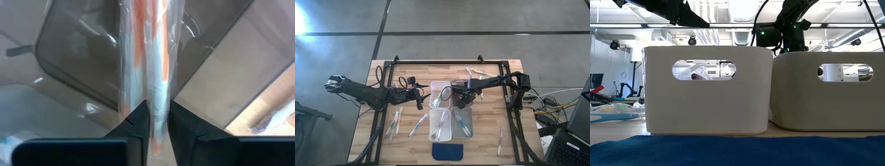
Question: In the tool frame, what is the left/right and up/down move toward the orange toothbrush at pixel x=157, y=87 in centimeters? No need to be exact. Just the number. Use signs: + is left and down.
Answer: 0, -2

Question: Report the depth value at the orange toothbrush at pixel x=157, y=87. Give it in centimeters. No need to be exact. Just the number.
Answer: 9

